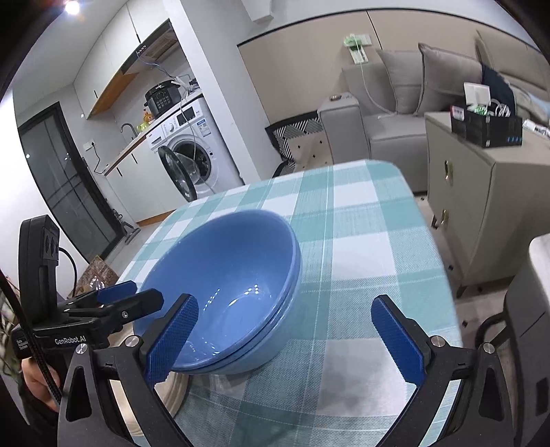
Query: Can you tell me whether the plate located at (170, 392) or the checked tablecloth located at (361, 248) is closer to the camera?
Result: The plate
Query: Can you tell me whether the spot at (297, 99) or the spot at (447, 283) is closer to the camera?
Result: The spot at (447, 283)
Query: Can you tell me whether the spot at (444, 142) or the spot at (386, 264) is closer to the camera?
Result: The spot at (386, 264)
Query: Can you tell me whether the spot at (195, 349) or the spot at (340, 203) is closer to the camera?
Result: The spot at (195, 349)
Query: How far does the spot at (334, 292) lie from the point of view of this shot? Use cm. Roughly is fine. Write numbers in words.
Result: Twenty-two centimetres
